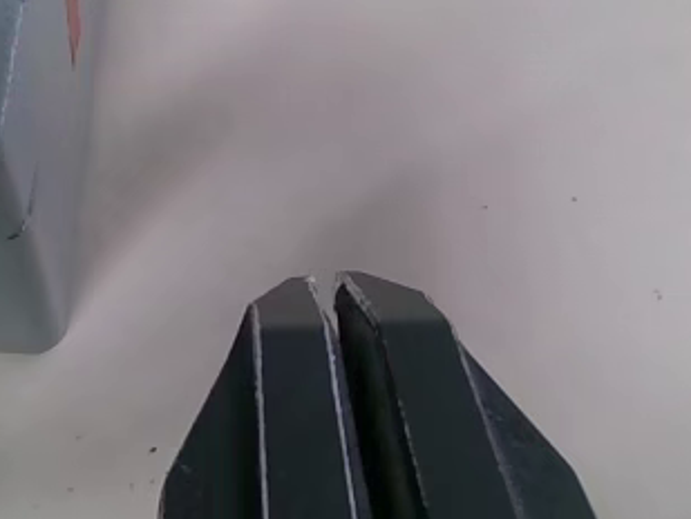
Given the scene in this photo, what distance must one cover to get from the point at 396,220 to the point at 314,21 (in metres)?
0.042

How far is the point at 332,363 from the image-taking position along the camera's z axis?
7.5 cm

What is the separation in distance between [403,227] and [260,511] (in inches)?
3.51

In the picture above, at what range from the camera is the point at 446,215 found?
14.9 centimetres

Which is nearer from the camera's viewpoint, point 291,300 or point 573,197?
point 291,300

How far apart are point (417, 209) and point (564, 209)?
0.026 m

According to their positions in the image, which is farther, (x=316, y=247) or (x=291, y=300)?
(x=316, y=247)

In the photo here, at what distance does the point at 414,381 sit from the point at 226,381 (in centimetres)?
1.6

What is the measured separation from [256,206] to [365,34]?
4.3cm

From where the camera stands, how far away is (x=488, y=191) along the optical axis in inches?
6.04

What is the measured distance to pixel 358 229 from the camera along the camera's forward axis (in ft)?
0.473

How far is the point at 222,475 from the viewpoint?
6.6 cm

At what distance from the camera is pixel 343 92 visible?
0.156 meters

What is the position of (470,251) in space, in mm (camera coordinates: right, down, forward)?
(20, -1, 147)

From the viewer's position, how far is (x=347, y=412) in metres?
0.071

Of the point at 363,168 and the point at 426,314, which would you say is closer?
the point at 426,314

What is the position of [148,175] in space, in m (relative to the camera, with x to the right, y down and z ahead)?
(-0.032, -0.014, 0.139)

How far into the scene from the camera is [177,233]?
13.6cm

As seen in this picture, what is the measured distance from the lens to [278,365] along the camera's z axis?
74mm

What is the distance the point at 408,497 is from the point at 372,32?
115mm

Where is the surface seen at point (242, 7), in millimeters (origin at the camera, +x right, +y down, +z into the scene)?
(-19, -46, 158)
